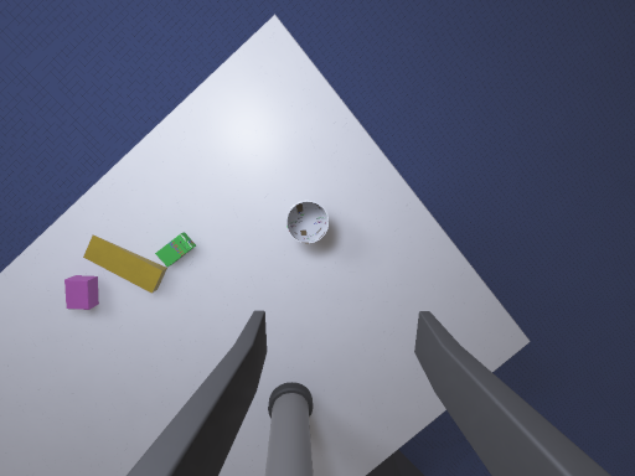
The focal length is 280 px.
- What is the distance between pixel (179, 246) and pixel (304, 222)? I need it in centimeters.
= 22
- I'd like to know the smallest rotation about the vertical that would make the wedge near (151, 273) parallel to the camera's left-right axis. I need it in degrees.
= 28
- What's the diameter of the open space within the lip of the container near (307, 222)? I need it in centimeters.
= 7
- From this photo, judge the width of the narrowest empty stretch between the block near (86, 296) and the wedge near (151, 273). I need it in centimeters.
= 2
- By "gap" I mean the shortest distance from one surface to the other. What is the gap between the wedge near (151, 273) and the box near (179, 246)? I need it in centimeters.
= 1
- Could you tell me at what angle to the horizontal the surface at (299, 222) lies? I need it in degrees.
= 1
